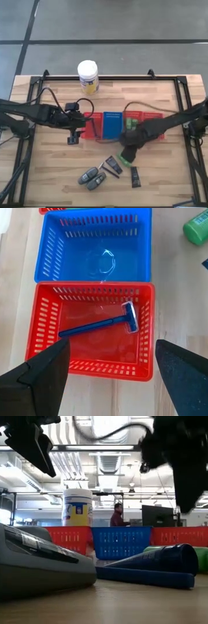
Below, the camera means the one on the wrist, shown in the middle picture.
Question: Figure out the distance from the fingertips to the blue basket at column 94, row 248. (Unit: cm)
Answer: 24

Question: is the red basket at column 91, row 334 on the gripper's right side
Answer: No.

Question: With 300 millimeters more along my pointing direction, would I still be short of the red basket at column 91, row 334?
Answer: No.

